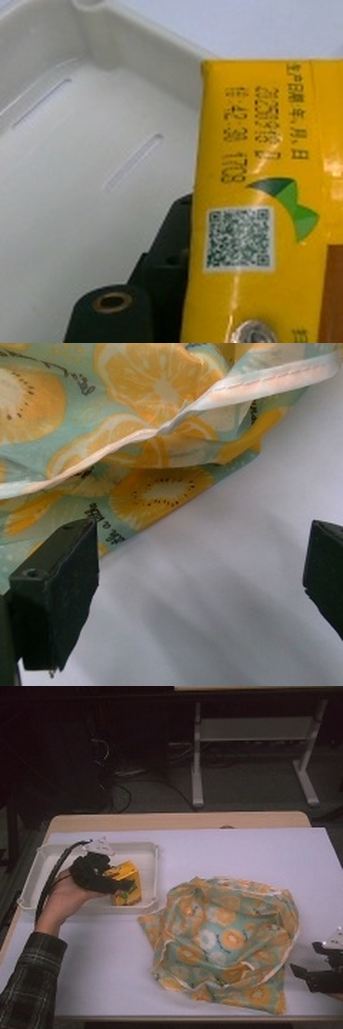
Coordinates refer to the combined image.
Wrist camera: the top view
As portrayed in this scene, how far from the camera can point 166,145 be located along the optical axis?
208 mm

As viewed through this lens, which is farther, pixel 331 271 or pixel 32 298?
pixel 32 298

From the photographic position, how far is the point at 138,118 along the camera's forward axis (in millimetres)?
217

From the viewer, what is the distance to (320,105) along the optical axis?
0.085 m

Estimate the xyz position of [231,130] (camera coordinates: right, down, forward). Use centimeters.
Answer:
(1.1, -0.8, 8.4)

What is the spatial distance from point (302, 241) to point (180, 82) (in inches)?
5.74

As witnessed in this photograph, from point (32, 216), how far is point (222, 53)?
0.395 feet

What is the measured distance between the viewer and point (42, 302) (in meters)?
0.181

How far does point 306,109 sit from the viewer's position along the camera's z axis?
0.085 meters

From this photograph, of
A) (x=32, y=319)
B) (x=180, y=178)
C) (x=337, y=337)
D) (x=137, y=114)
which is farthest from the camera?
(x=137, y=114)

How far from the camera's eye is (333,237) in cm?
7.1

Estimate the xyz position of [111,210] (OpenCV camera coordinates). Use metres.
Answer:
(-0.024, 0.016, 0.196)

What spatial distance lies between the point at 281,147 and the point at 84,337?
0.045 metres

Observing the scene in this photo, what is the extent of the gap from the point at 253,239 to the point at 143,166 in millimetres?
134

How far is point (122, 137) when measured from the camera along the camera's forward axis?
0.213m

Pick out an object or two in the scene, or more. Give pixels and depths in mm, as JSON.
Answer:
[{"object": "yellow drink carton", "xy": [331, 252], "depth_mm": 69}]

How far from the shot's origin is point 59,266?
0.614 ft

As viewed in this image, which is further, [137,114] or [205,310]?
[137,114]
